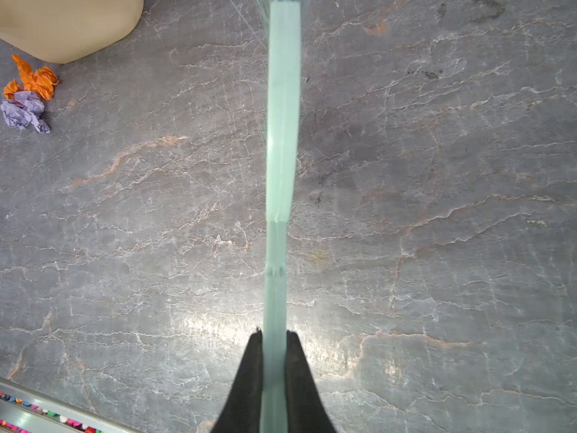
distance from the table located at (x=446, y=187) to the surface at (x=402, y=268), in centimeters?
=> Around 7.4 centimeters, point to point.
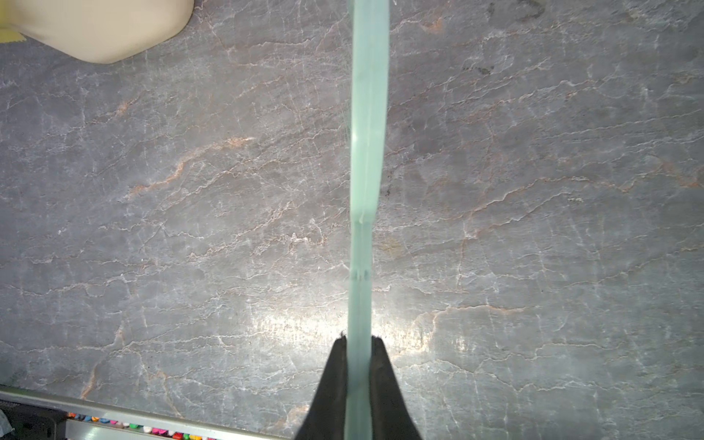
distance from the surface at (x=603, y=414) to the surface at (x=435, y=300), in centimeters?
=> Around 16.2 centimeters, point to point.
